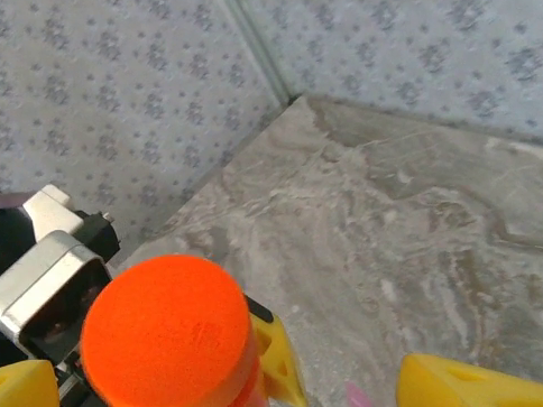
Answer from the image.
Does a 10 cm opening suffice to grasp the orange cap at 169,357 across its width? yep
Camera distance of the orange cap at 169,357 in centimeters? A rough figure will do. 12
